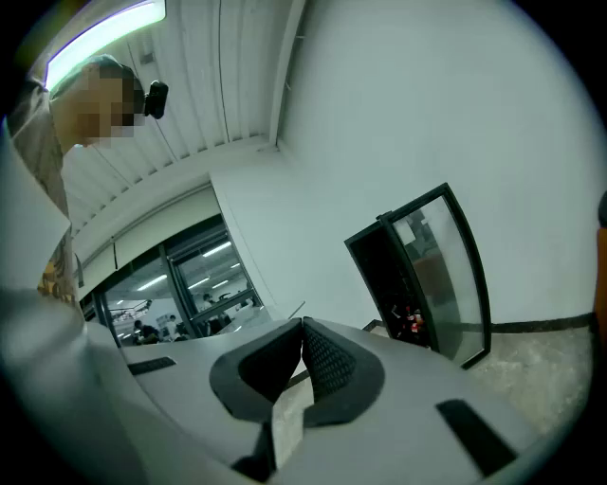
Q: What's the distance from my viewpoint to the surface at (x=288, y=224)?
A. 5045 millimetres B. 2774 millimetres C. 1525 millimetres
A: C
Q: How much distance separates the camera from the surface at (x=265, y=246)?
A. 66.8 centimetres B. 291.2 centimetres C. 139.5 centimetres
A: C
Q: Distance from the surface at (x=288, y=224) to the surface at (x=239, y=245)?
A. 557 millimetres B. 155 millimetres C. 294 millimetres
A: A
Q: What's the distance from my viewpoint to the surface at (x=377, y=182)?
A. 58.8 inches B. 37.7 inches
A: B
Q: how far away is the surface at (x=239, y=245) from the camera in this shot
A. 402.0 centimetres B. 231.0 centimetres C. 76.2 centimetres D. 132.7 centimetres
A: D
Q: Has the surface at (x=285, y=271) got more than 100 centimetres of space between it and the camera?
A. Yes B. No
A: A
